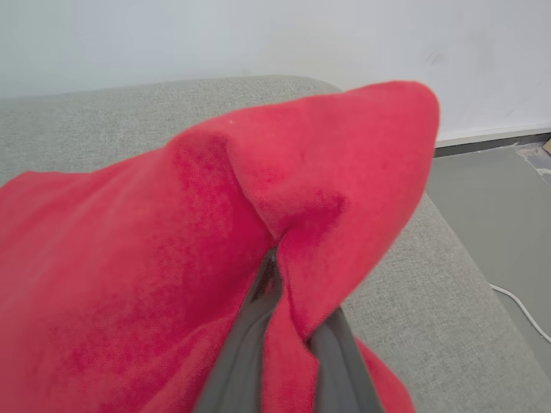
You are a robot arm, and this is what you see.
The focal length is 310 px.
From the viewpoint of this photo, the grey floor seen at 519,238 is 25.9 inches away.
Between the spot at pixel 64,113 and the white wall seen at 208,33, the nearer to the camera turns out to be the spot at pixel 64,113.
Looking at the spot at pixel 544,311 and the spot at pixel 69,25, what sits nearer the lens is the spot at pixel 69,25.
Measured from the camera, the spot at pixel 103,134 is 9.4 inches away.
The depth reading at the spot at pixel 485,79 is 23.7 inches.
